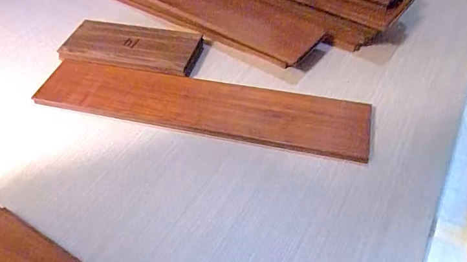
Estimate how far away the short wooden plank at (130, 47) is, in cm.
82.1
